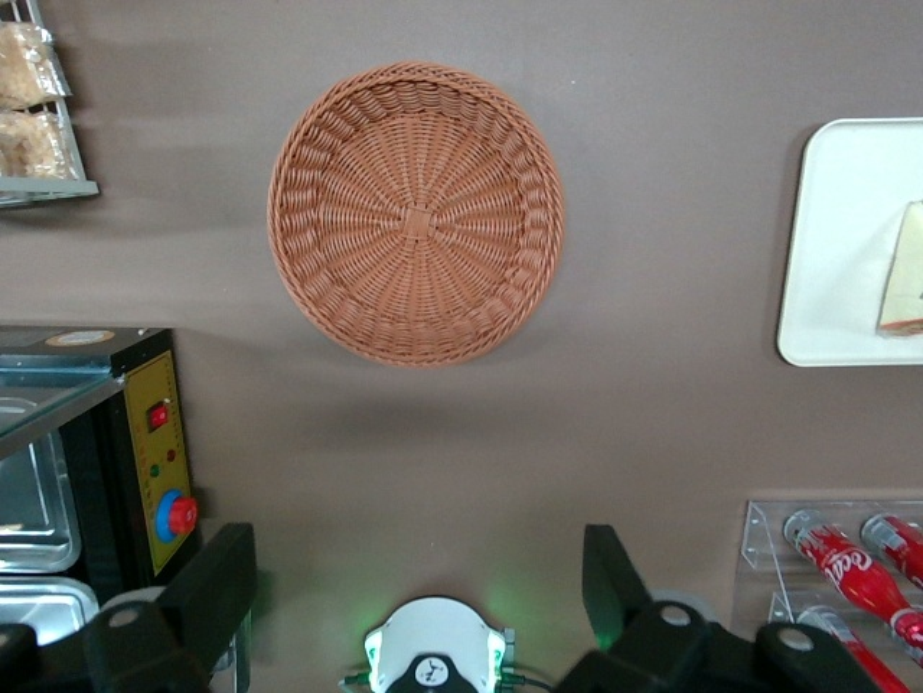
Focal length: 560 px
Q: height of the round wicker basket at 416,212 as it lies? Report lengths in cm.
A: about 5.7 centimetres
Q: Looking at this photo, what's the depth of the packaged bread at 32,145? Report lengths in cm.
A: about 54.3 centimetres
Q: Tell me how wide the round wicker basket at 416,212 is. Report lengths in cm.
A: about 28.8 centimetres
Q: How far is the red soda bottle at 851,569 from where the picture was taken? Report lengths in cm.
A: about 62.7 centimetres
